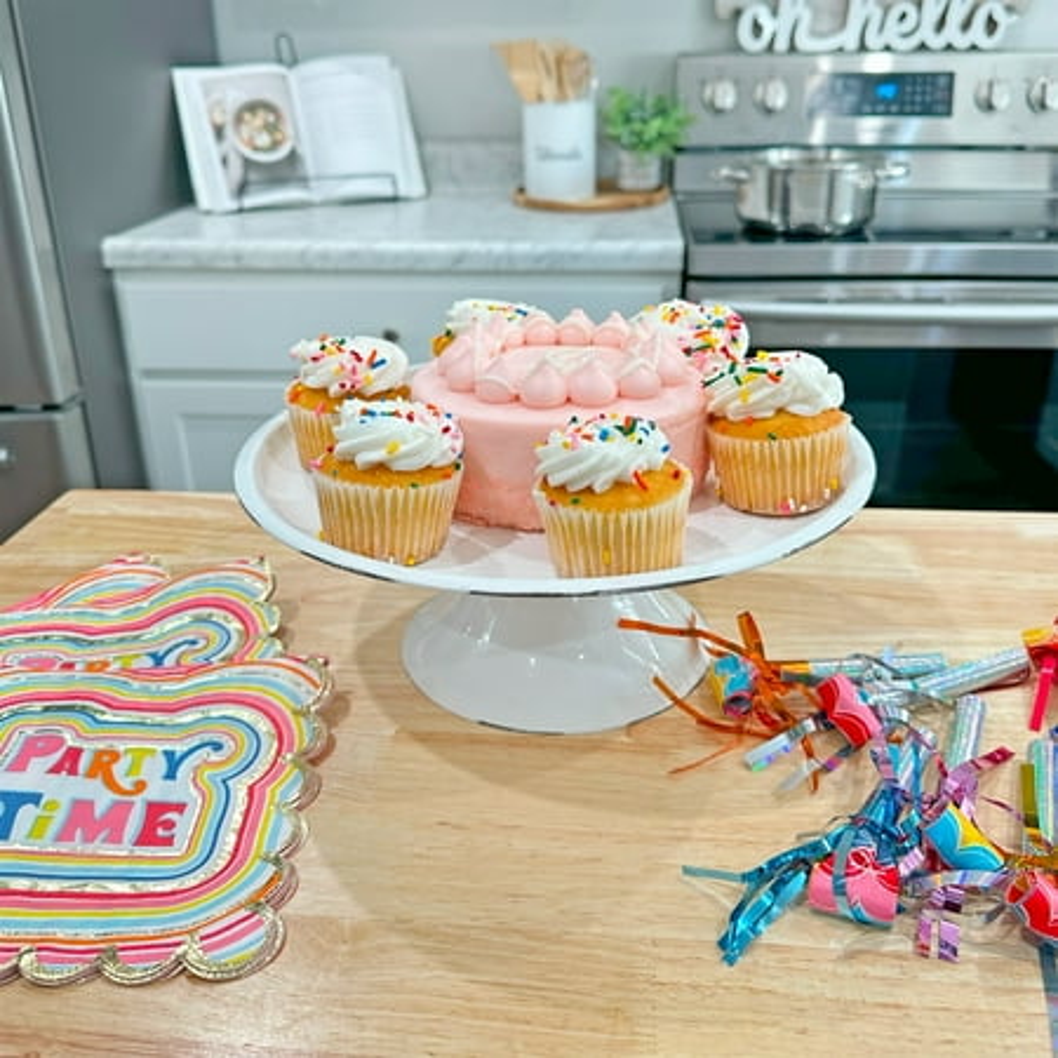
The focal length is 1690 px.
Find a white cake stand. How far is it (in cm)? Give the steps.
Location: (532, 610)
Edges: (250, 516), (861, 506)
Span in the image = sqrt((861 - 250)^2 + (516 - 506)^2) = 611 px
True span: about 29.6 cm
Depth = focal length * true span / span in the image = 1690 * 29.6 / 611 = 81.9 cm
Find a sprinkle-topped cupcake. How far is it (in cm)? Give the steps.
Location: (777, 433)
Edges: (767, 353), (788, 513)
Span in the image = sqrt((788 - 767)^2 + (513 - 353)^2) = 161 px
True span: about 7.9 cm
Depth = focal length * true span / span in the image = 1690 * 7.9 / 161 = 82.9 cm
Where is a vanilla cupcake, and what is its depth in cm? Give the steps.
Location: (389, 480)
Edges: (372, 556), (407, 400)
Span in the image = sqrt((407 - 372)^2 + (556 - 400)^2) = 160 px
True span: about 7.4 cm
Depth = focal length * true span / span in the image = 1690 * 7.4 / 160 = 78.2 cm
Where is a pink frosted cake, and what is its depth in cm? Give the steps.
Location: (558, 386)
Edges: (414, 398), (741, 339)
Span in the image = sqrt((741 - 414)^2 + (398 - 339)^2) = 332 px
True span: about 16.6 cm
Depth = focal length * true span / span in the image = 1690 * 16.6 / 332 = 84.5 cm
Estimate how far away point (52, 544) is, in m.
0.984
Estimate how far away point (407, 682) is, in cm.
83.8
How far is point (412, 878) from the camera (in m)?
0.713
